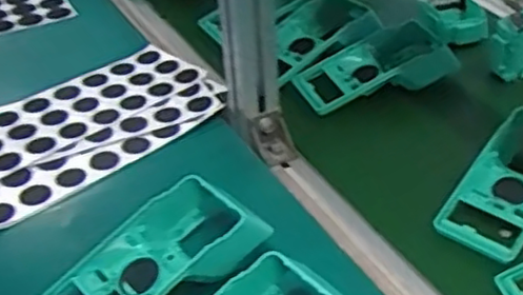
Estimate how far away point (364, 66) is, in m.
0.835
